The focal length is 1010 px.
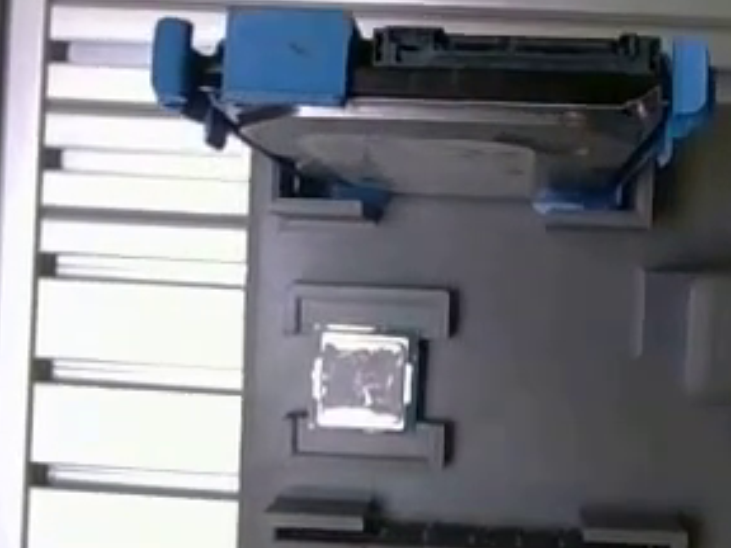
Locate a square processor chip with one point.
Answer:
(359, 384)

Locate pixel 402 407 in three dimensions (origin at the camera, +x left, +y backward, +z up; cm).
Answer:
(-1.3, -34.8, -4.6)

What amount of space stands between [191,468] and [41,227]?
0.105 metres

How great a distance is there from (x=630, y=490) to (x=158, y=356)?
0.179 meters

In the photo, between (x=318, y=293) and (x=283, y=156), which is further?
(x=318, y=293)

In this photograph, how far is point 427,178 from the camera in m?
0.311

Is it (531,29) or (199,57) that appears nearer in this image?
(199,57)

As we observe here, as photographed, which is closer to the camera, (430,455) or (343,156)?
(343,156)

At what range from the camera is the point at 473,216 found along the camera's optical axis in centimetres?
35.6

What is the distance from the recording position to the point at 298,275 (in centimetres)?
36.4

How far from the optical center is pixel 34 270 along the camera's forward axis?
0.385 meters

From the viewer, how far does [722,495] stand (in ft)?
1.130

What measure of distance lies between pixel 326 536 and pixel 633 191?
155mm

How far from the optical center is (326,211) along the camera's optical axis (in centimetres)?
32.7

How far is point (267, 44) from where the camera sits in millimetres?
212

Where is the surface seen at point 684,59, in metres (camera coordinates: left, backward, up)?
(-0.064, -0.195, 0.043)

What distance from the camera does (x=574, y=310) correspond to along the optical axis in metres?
0.351
